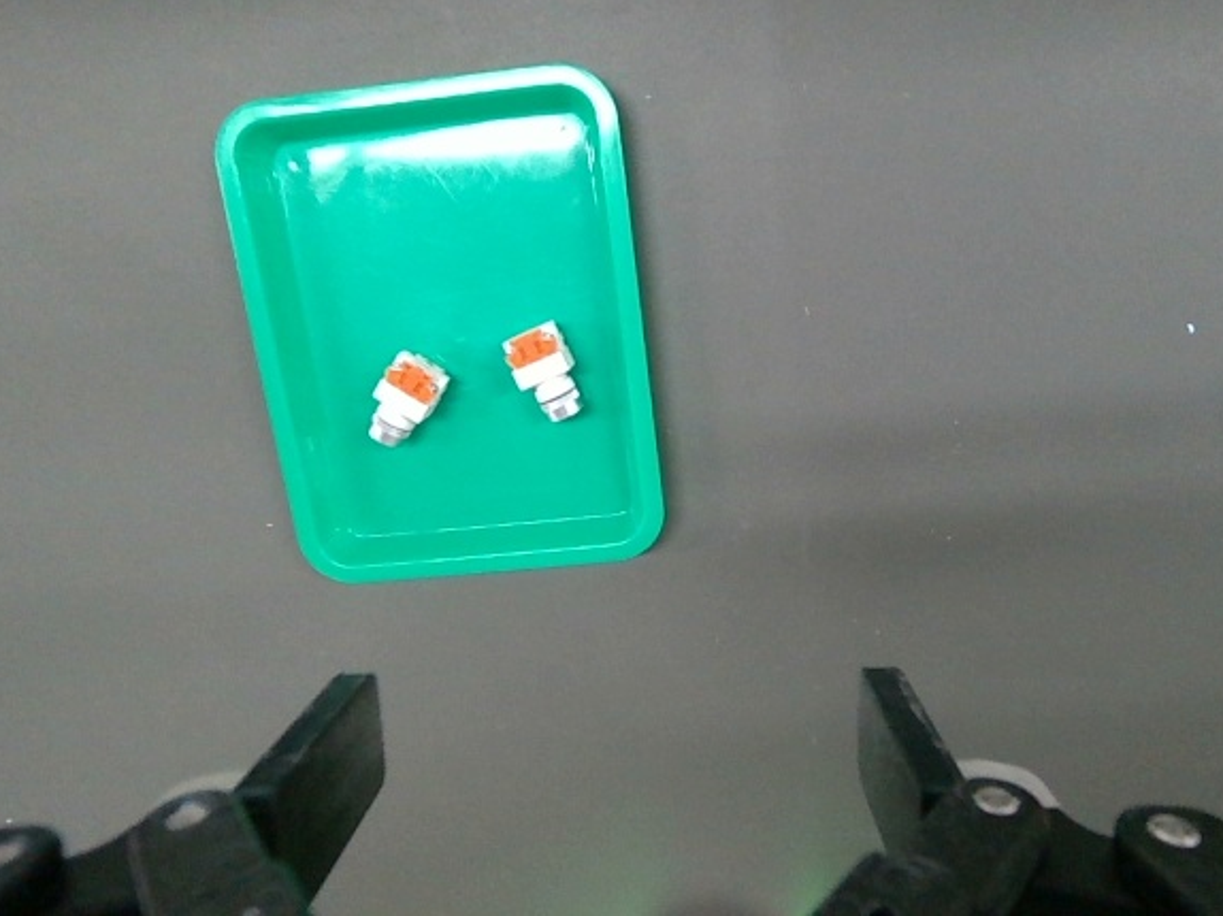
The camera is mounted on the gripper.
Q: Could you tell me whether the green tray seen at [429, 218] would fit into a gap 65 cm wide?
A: Yes.
